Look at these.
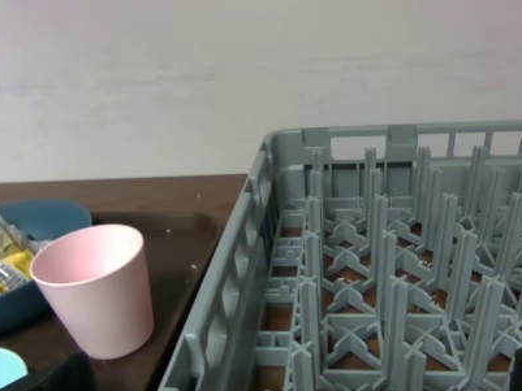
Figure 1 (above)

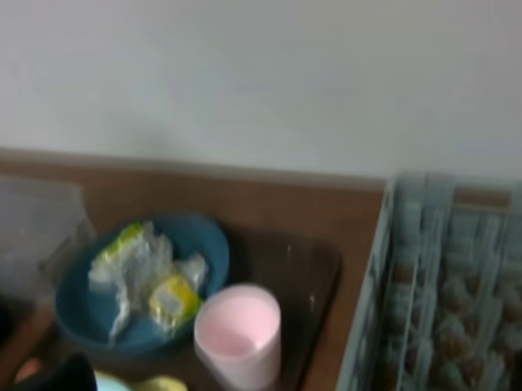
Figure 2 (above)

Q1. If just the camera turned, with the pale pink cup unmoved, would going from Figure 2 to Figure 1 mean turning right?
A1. yes

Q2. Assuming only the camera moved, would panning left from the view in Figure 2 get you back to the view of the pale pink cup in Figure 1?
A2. no

